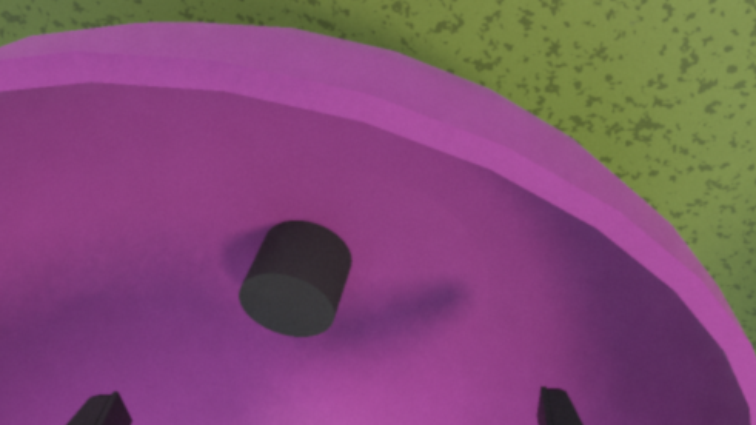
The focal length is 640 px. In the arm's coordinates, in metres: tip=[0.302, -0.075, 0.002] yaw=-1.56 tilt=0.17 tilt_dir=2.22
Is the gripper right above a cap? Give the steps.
Cap: at (296, 279)
Where the gripper would land: (378, 252)
Offset right in the image ~ -0.012 m
Offset up in the image ~ 0.006 m (measured parallel to the ground, though from here the point appears below the landing spot)
Image right, in the arm's axes = (cos(yaw), sin(yaw)) = (cos(-1.56), sin(-1.56)) = (0.011, -1.000)
Image up, in the arm's axes = (-sin(yaw), cos(yaw)) = (1.000, 0.011)
Move = offset right * image right + offset up * image up = -0.012 * (0.011, -1.000) + 0.006 * (1.000, 0.011) = (0.006, 0.012) m
Goal = tip + move = (0.302, -0.075) + (0.006, 0.012) = (0.308, -0.063) m
Distance to move = sqrt(0.006**2 + 0.012**2) = 0.013 m
Lined up (within 0.02 m)? 0.013 < 0.02, so yes
